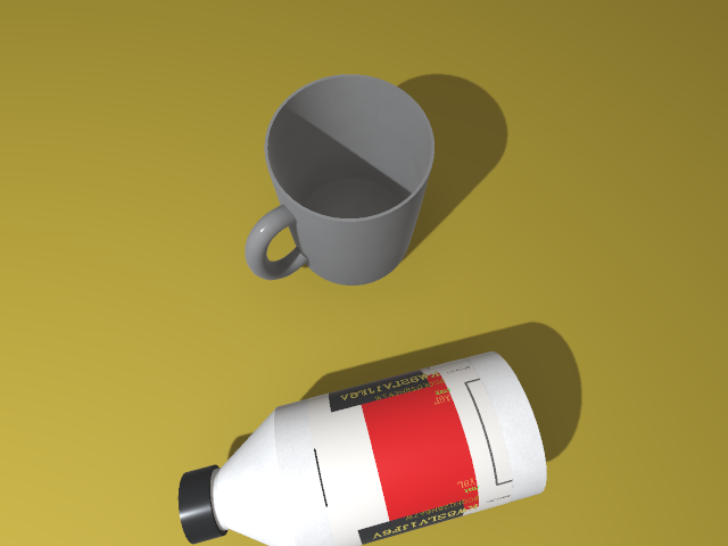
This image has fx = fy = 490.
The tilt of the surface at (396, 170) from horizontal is 89 degrees.
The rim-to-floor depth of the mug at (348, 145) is 8.9 centimetres.
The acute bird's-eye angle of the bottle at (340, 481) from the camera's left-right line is 14 degrees.
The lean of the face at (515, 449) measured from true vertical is 71 degrees.
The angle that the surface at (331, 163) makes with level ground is 89 degrees.
